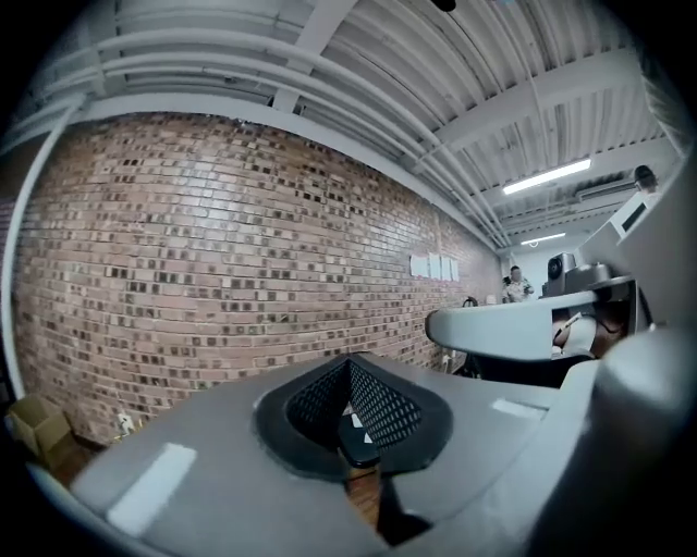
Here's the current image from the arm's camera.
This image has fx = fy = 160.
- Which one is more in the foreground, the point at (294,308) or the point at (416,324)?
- The point at (294,308)
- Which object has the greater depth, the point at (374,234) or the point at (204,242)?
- The point at (374,234)
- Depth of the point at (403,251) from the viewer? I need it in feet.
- 5.0 feet
